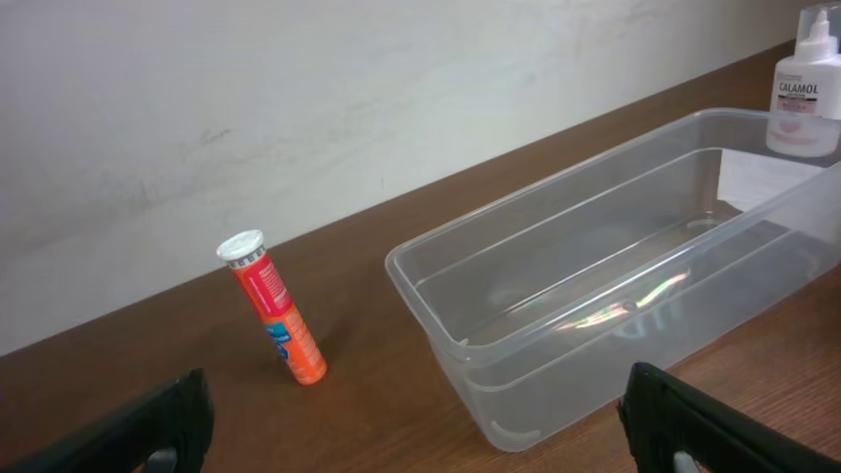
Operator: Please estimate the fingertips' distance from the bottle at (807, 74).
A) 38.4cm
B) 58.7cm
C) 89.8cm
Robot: A
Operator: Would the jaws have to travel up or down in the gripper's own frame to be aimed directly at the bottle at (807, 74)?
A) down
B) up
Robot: B
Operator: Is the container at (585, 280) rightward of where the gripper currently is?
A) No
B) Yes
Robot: B
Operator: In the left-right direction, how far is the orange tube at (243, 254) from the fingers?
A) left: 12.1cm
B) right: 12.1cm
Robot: A
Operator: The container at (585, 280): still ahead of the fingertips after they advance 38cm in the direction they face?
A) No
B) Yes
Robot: A
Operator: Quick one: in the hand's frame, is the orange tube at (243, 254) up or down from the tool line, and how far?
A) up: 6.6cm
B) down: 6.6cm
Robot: B
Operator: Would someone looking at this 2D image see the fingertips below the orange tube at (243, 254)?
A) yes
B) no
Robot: A
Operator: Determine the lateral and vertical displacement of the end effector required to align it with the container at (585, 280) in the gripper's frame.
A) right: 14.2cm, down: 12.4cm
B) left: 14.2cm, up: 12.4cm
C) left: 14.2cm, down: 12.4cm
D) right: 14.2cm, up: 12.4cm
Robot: A
